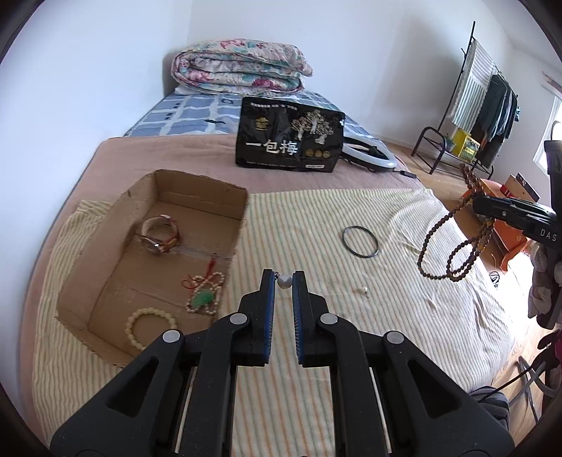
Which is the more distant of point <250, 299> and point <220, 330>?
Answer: point <250, 299>
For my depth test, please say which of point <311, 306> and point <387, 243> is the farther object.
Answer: point <387, 243>
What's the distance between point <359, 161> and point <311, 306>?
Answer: 53.6 cm
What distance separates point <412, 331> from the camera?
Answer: 24.3 cm
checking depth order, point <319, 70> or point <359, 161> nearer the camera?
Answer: point <359, 161>
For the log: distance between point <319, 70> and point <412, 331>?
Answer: 172.1 cm
